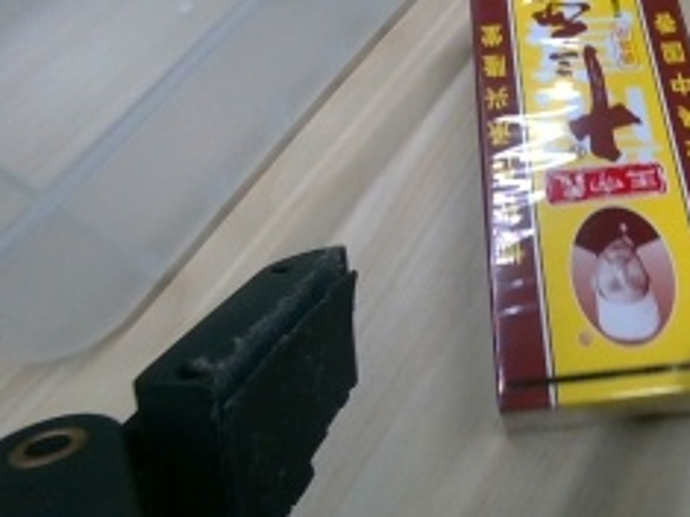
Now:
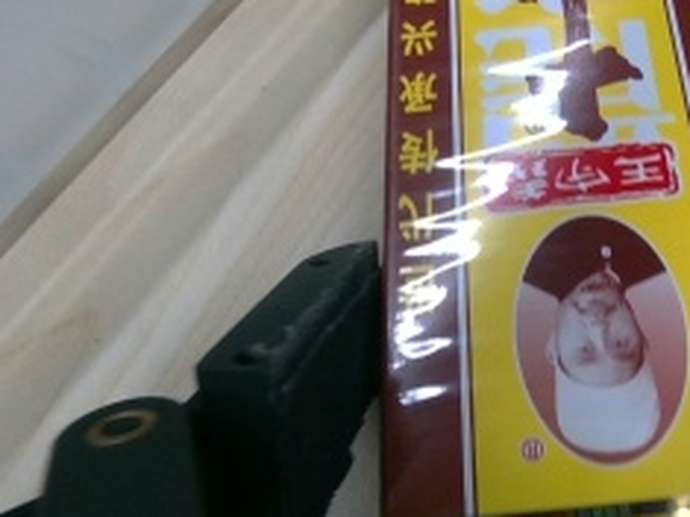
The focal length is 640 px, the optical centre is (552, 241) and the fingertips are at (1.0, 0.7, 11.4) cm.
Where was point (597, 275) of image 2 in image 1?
[618, 241]
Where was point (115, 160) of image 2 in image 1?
[274, 180]
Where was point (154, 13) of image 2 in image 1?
[306, 80]
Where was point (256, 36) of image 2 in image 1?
[366, 95]
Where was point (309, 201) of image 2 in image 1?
[414, 206]
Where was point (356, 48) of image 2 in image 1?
[438, 103]
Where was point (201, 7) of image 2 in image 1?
[332, 76]
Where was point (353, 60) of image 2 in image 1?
[437, 111]
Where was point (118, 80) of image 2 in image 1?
[280, 127]
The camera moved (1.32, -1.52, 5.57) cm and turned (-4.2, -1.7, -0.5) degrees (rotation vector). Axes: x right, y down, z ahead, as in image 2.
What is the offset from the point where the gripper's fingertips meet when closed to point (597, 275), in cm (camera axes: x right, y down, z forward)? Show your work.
In image 1: (618, 241)
Lens distortion: small
With the camera's turn undone = (618, 241) rotated by (4.2, 1.7, 0.5) degrees = (638, 195)
Shift in y = 195 − 275 = -80 px
Pixels from centre = 195 − 241 = -46 px
Depth = (focal length × move down − pixels from centre × move ahead) ÷ shift = (640 × (-1.52) − (-46) × 5.57) ÷ (-80) = (-972.8 − (-256.22)) ÷ (-80) = -716.58 ÷ (-80) = 9.0 cm
Right of the camera = (x − centre x) × depth ÷ focal length = (597 − 552) × 9.0 ÷ 640 = 0.6 cm
Down from the camera = (y − centre y) × depth ÷ focal length = (275 − 241) × 9.0 ÷ 640 = 0.5 cm
From the fingertips = (right, down, depth) − fingertips = (0.6, 0.5, 9.0) − (1.0, 0.7, 11.4) = (-0.4, -0.2, -2.4) cm
Between the fingers? yes
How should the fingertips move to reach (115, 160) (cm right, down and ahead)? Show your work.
In image 1: (274, 180)
Lens distortion: small
With the camera's turn undone = (274, 180) rotated by (4.2, 1.7, 0.5) degrees = (294, 131)
Shift in x = 294 − 115 = 179 px
Pixels from centre = 294 − 552 = -258 px
Depth = (focal length × move right − pixels from centre × move ahead) ÷ shift = (640 × 1.32 − (-258) × 5.57) ÷ 179 = (844.8 − (-1437.06)) ÷ 179 = 2281.86 ÷ 179 = 12.7 cm
Right of the camera = (x − centre x) × depth ÷ focal length = (115 − 552) × 12.7 ÷ 640 = -8.7 cm
Down from the camera = (y − centre y) × depth ÷ focal length = (160 − 241) × 12.7 ÷ 640 = -1.6 cm
From the fingertips = (right, down, depth) − fingertips = (-8.7, -1.6, 12.7) − (1.0, 0.7, 11.4) = (-9.7, -2.3, 1.3) cm
Between the fingers? no
